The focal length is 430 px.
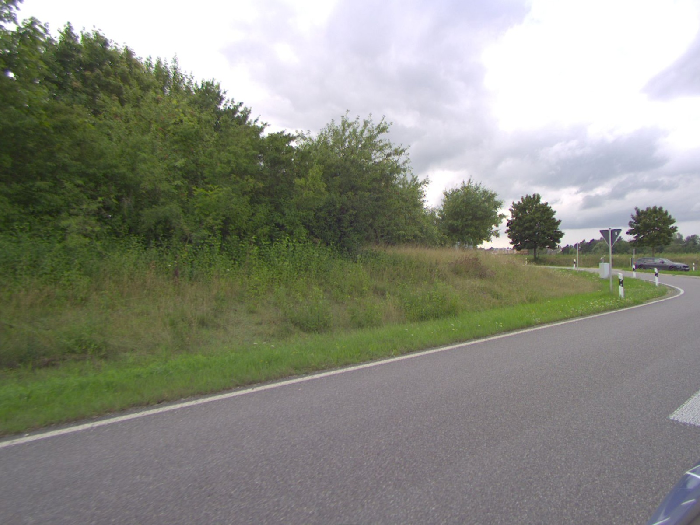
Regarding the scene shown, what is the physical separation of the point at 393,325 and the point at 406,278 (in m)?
5.01

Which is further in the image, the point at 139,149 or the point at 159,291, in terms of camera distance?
the point at 139,149

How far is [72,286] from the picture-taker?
28.6ft

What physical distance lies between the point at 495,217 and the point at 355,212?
22001 millimetres

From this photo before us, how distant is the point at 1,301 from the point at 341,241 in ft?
35.2

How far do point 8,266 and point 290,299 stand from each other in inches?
234

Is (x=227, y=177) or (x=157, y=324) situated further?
(x=227, y=177)

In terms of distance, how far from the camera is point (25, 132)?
33.0ft

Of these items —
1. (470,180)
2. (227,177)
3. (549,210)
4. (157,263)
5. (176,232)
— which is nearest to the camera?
(157,263)

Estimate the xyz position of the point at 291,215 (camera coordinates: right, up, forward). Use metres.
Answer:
(-1.94, 1.50, 14.36)

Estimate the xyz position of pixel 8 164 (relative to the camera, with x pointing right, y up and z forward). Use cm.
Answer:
(-768, 211, 977)

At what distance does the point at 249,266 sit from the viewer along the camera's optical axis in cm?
1249

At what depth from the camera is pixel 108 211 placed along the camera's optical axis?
11.7m

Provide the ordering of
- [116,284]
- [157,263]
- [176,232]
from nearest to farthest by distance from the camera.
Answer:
[116,284], [157,263], [176,232]

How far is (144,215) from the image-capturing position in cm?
1070

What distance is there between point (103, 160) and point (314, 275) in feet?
21.2

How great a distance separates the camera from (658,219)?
5942 cm

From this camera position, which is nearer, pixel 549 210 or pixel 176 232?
pixel 176 232

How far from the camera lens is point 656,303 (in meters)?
14.9

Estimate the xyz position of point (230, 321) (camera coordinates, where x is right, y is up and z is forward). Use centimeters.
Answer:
(-257, -123, 941)

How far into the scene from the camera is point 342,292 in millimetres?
13135

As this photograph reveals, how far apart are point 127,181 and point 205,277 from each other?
10.9ft

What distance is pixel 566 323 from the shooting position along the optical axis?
1039 cm
